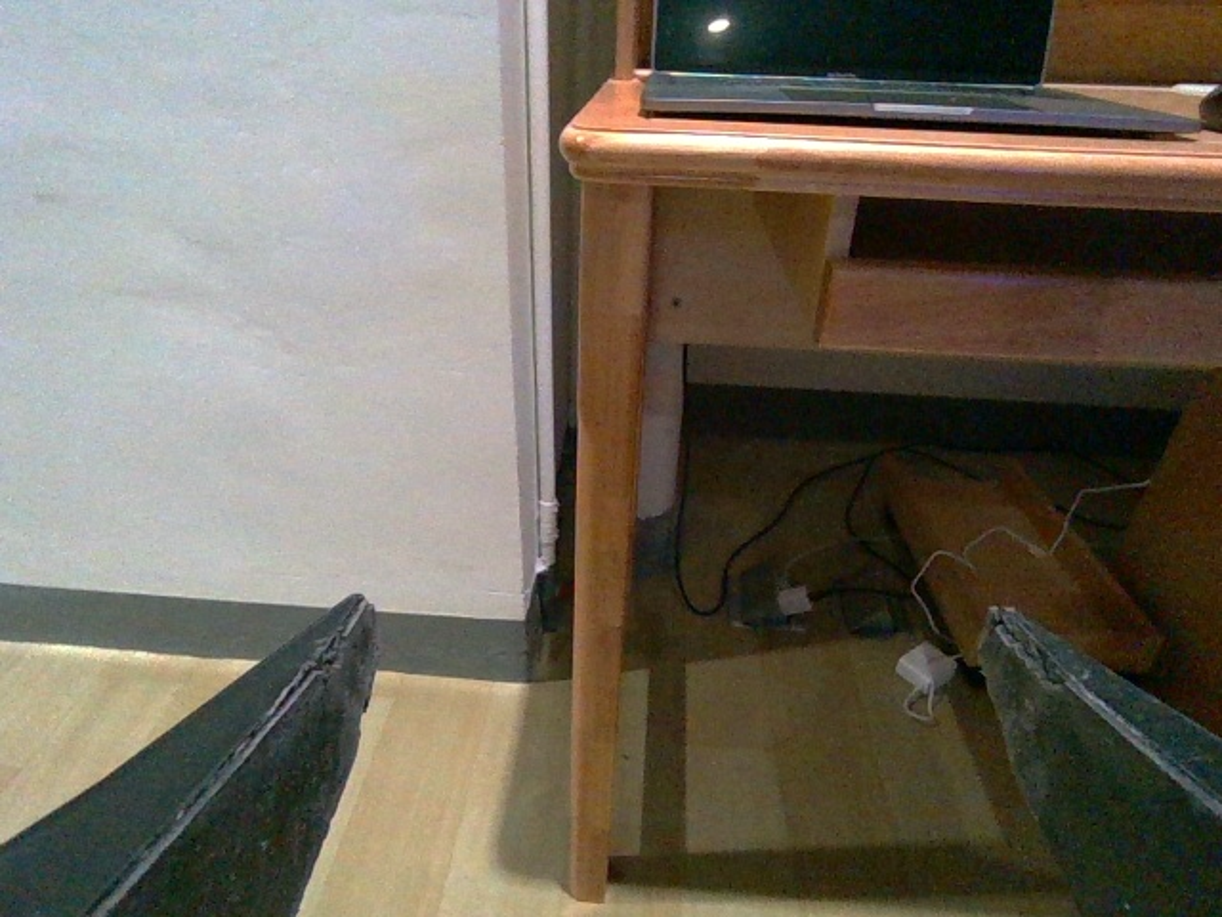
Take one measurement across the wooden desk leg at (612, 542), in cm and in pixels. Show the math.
Physical span ≈ 4.0 cm
Opposite edges: (577, 541), (633, 544)
Span in pixels = sqrt((633 - 577)^2 + (544 - 541)^2) = 56 px
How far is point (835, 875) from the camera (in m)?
0.803
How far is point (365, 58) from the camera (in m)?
0.634
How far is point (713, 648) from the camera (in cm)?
108.5
